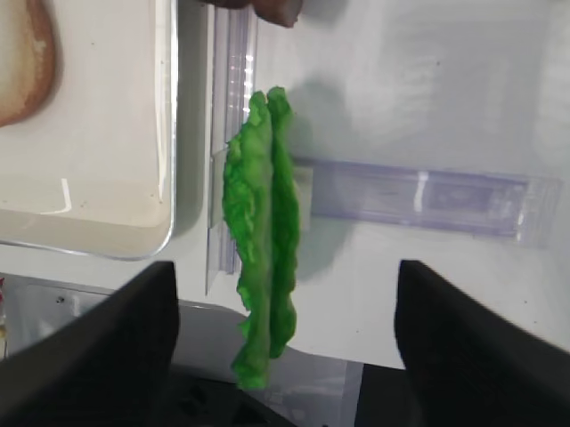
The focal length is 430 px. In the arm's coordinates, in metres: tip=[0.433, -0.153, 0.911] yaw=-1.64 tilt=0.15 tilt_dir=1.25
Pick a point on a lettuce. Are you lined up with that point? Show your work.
Lettuce: pixel (260, 241)
Spot straight below the gripper: (301, 235)
Gap right in the image ≈ -0.011 m
Gap up in the image ≈ 0.007 m
Image right, in the arm's axes = (cos(yaw), sin(yaw)) = (cos(-1.64), sin(-1.64)) = (-0.069, -0.998)
Image up, in the arm's axes = (-sin(yaw), cos(yaw)) = (0.998, -0.069)
Move = gap right * image right + gap up * image up = -0.011 * (-0.069, -0.998) + 0.007 * (0.998, -0.069) = (0.008, 0.010) m
Target = tip + move = (0.433, -0.153) + (0.008, 0.010) = (0.441, -0.143) m
Length of the move = sqrt(0.008^2 + 0.010^2) = 0.013 m
Lined up (within 0.02 m)? 0.013 < 0.02, so yes
